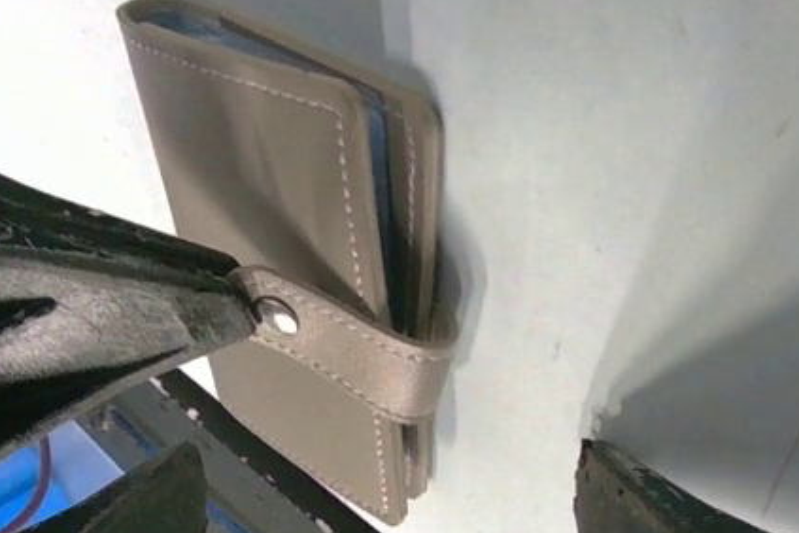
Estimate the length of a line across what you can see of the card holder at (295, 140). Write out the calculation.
Real span ≈ 10.9 cm
Edges: (267, 27), (398, 521)
Apparent span = √((398 − 267)² + (521 − 27)²) = 511 px
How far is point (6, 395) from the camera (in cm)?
15.5
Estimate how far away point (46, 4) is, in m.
0.221
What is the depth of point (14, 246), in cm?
13.4
